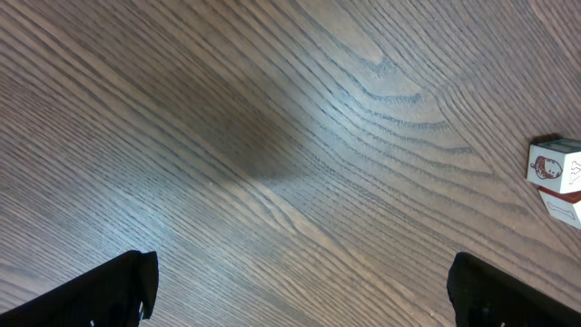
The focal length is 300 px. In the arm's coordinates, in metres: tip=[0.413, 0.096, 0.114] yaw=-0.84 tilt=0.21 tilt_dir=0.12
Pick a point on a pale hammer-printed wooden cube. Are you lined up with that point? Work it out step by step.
Pale hammer-printed wooden cube: pixel (554, 173)
Going straight down, the gripper lands at: (269, 163)
Gap right in the image ≈ 0.203 m
Gap up in the image ≈ -0.004 m
Image right, in the arm's axes = (cos(yaw), sin(yaw)) = (cos(-0.84), sin(-0.84)) = (0.667, -0.745)
Image up, in the arm's axes = (-sin(yaw), cos(yaw)) = (0.745, 0.667)
Move = gap right * image right + gap up * image up = 0.203 * (0.667, -0.745) + (-0.004) * (0.745, 0.667) = (0.132, -0.154) m
Goal = tip + move = (0.413, 0.096) + (0.132, -0.154) = (0.545, -0.058) m
Length of the move = sqrt(0.132^2 + (-0.154)^2) = 0.203 m
Lined up (within 0.02 m)? 0.203 >= 0.02, so no
